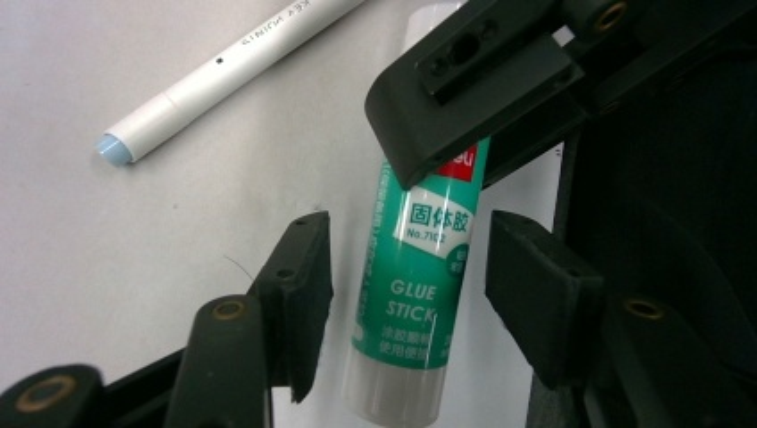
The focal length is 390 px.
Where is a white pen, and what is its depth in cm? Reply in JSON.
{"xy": [159, 120], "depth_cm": 12.5}
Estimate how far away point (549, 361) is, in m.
0.070
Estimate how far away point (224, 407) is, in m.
0.046
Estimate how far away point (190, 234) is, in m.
0.134
